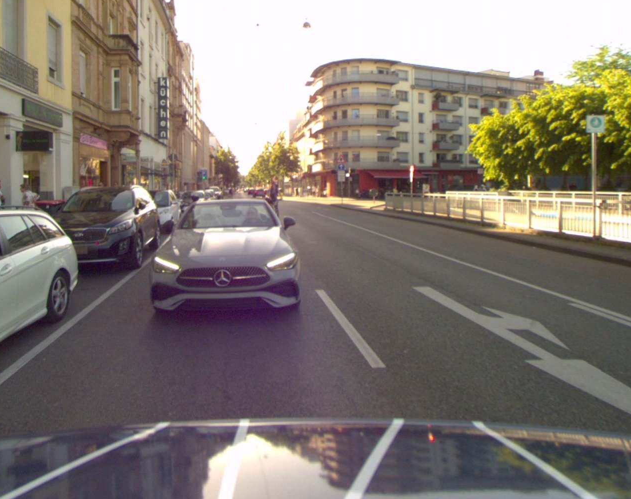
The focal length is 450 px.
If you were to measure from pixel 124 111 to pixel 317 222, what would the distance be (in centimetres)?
1089

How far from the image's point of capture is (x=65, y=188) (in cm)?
1573

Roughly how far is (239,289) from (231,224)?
136 inches

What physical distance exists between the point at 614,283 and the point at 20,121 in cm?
1483

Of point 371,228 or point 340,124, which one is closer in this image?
point 371,228

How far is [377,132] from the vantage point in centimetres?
6072

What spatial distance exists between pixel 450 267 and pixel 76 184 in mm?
14224

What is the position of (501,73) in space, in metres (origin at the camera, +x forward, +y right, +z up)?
(78.57, 30.40, 29.48)

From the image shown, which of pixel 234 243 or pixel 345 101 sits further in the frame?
pixel 345 101

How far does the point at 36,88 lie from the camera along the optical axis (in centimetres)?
1298

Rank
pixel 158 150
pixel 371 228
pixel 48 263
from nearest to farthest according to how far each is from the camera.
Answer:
pixel 48 263
pixel 371 228
pixel 158 150

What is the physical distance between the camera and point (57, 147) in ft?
49.5

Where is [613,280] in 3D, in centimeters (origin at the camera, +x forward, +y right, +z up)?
(913, 516, -48)

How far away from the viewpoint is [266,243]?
6.14 m

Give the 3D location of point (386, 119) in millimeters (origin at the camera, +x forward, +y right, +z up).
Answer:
(59697, 8854, 16934)

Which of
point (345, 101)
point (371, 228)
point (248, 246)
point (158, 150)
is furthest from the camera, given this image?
point (345, 101)

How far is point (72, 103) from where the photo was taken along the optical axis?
1609 cm

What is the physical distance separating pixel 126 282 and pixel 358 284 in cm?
419

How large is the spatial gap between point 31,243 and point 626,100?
2940 cm

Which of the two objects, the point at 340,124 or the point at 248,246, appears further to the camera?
the point at 340,124

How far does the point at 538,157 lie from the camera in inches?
1153

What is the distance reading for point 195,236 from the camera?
7.46 meters

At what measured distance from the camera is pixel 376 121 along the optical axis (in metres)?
59.0
